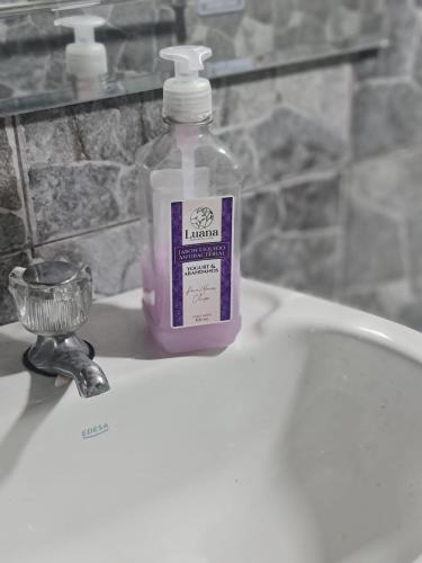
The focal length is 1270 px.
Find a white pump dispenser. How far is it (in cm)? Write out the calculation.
Pixel: (187, 85)
Endpoints: (186, 45), (188, 122)
Span in pixels = sqrt((188 - 186)**2 + (122 - 45)**2) = 77 px
Actual span ~ 5.0 cm
Depth = focal length * actual span / span in pixels = 1270 * 5.0 / 77 = 82.5 cm
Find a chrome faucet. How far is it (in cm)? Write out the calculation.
Pixel: (57, 322)
Endpoints: (38, 264), (82, 395)
Span in pixels = sqrt((82 - 38)**2 + (395 - 264)**2) = 138 px
Actual span ~ 9.1 cm
Depth = focal length * actual span / span in pixels = 1270 * 9.1 / 138 = 83.7 cm
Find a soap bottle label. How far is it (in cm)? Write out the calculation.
Pixel: (201, 261)
Endpoints: (198, 325), (204, 198)
Span in pixels = sqrt((204 - 198)**2 + (325 - 198)**2) = 127 px
Actual span ~ 8.6 cm
Depth = focal length * actual span / span in pixels = 1270 * 8.6 / 127 = 86.0 cm
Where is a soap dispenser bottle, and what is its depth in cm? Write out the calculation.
Pixel: (191, 219)
Endpoints: (187, 45), (194, 349)
Span in pixels = sqrt((194 - 187)**2 + (349 - 45)**2) = 304 px
Actual span ~ 20.7 cm
Depth = focal length * actual span / span in pixels = 1270 * 20.7 / 304 = 86.5 cm
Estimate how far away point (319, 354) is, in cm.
90.7
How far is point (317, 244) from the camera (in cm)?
112.0
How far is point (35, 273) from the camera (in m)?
0.840
